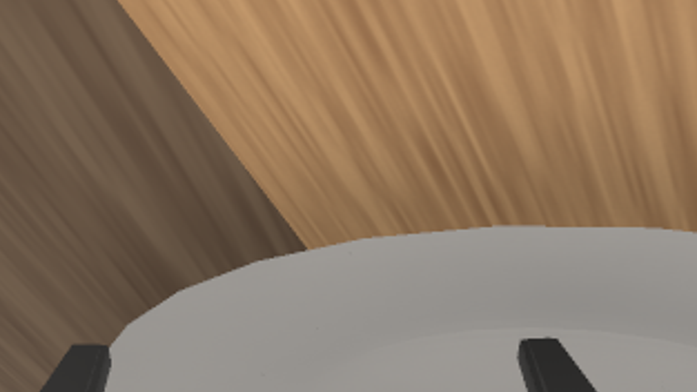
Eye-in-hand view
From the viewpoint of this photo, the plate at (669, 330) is 13.0 centimetres away.
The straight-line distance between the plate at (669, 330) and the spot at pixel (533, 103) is 4.8 centimetres.
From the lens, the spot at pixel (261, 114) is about 11.5 centimetres away.
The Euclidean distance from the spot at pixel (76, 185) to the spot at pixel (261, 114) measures 4.2 centimetres.
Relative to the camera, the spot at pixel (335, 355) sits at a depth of 15.6 centimetres.
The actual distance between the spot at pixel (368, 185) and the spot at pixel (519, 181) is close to 2.2 centimetres.
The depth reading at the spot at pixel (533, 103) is 10.6 centimetres.
